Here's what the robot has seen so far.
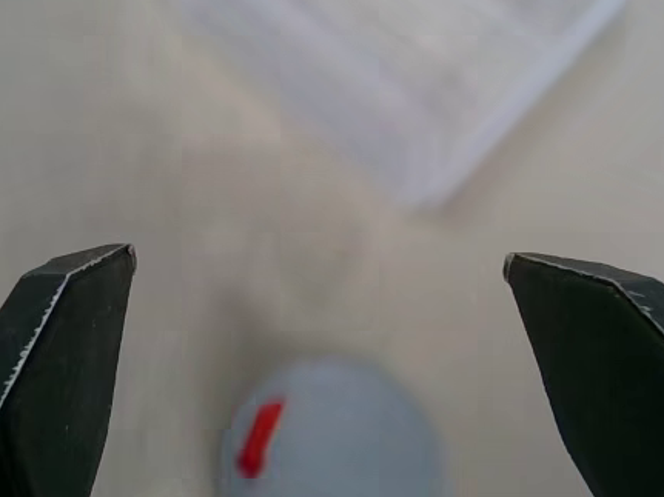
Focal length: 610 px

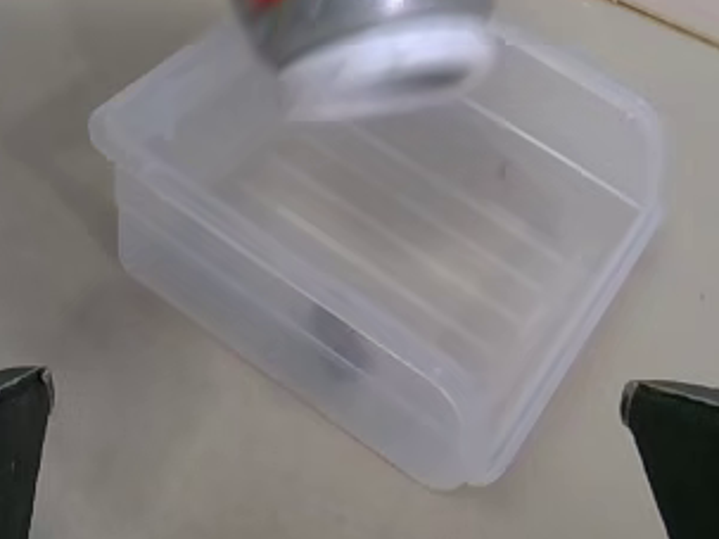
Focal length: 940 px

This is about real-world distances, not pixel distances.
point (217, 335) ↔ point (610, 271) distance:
0.10 m
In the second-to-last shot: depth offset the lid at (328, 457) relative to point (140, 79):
-0.03 m
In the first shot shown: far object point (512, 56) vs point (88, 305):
Point (512, 56)
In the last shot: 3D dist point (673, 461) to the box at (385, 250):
0.15 m
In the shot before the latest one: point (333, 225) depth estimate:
0.16 m
